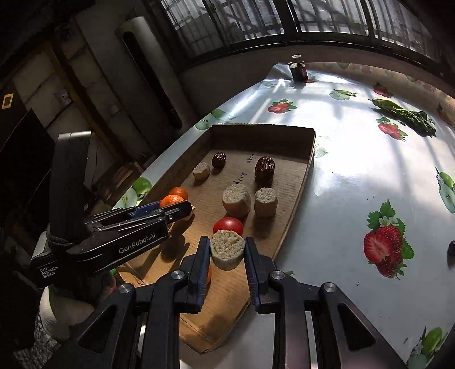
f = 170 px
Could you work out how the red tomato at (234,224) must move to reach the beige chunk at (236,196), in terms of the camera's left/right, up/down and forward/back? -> 2 mm to the right, 29 mm up and 16 mm forward
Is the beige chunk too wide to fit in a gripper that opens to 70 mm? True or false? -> false
